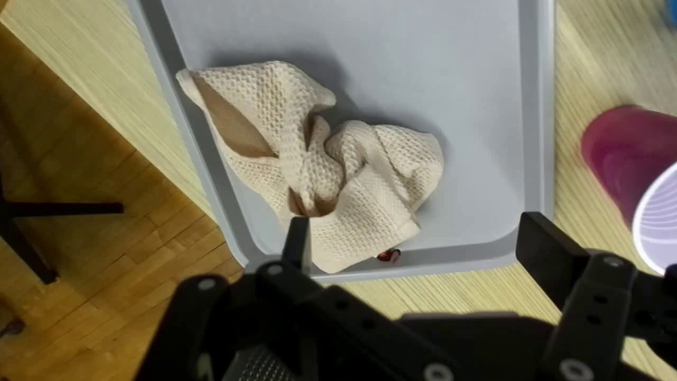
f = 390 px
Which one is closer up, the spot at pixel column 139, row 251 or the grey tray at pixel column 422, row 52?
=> the grey tray at pixel column 422, row 52
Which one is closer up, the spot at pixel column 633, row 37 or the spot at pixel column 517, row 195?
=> the spot at pixel column 633, row 37
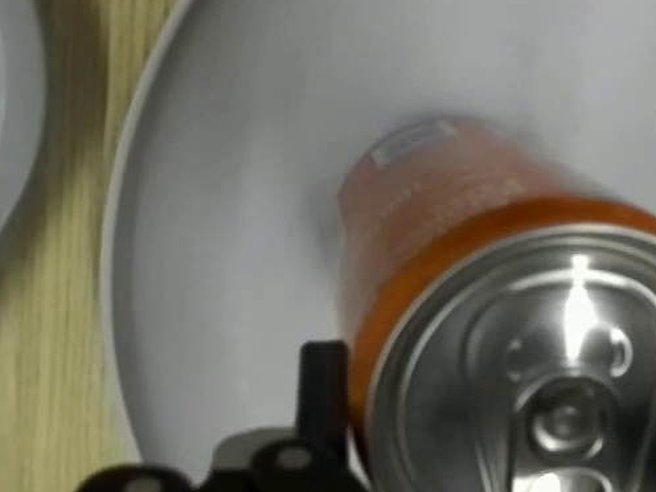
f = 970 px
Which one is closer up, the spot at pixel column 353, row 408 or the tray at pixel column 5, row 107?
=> the spot at pixel column 353, row 408
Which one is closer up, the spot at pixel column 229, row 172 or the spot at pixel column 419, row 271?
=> the spot at pixel column 419, row 271
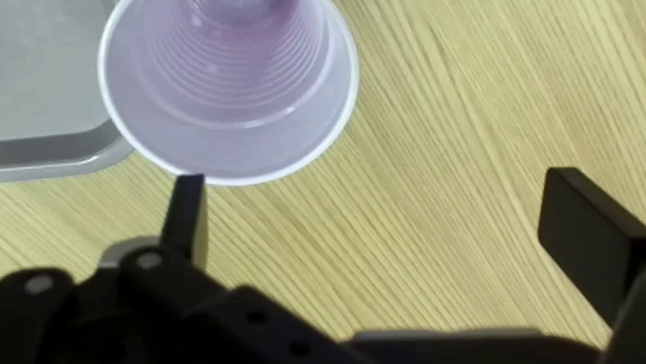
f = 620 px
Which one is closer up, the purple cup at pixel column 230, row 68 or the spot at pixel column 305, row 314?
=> the purple cup at pixel column 230, row 68
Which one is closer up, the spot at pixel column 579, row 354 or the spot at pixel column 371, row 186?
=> the spot at pixel column 579, row 354
